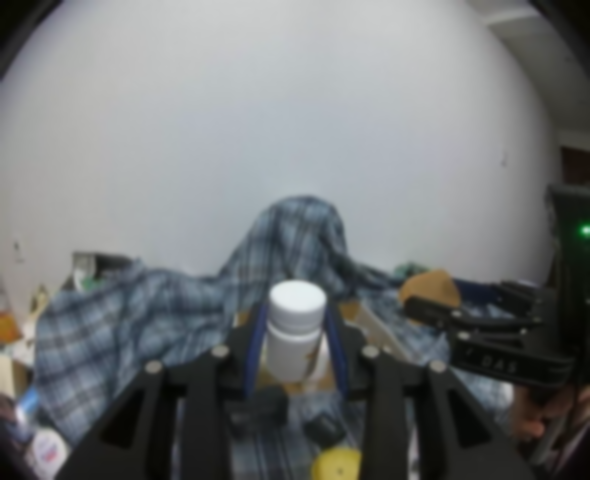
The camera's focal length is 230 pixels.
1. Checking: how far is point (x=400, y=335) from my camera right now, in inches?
roughly 14.5 inches
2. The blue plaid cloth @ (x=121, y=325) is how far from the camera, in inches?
roughly 10.9 inches
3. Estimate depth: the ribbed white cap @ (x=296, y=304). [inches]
roughly 4.3 inches
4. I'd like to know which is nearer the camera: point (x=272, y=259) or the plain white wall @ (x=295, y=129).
point (x=272, y=259)
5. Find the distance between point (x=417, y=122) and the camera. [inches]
roughly 22.1 inches
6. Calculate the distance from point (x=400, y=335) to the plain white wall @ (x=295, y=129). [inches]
roughly 19.8 inches
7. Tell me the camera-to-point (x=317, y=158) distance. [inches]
roughly 20.7 inches
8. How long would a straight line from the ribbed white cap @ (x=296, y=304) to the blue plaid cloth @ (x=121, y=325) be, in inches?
roughly 13.5 inches
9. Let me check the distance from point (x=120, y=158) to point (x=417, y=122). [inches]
roughly 33.3 inches
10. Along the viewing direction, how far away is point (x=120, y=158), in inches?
roughly 15.5 inches
